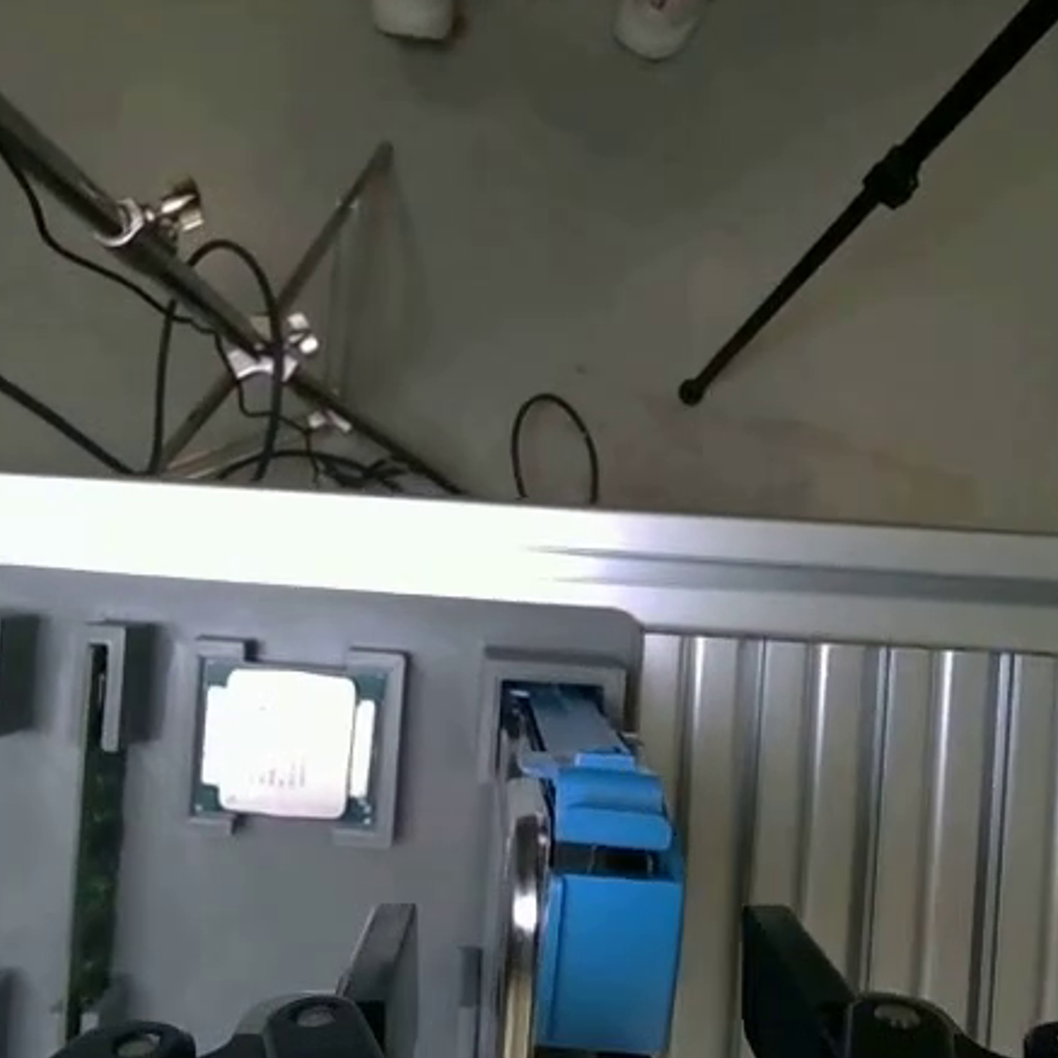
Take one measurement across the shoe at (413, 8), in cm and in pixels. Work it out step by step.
Actual span: about 9.3 cm
Edges: (373, 8), (452, 8)
Span in pixels = 452 - 373 = 79 px
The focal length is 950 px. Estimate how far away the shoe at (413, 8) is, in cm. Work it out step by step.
Distance = focal length * actual span / span in pixels = 950 * 9.3 / 79 = 111.8 cm
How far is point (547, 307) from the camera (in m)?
1.128
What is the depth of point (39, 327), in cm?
112.0
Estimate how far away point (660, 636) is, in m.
0.298
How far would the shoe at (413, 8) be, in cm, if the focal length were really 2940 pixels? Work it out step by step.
Distance = focal length * actual span / span in pixels = 2940 * 9.3 / 79 = 346.1 cm
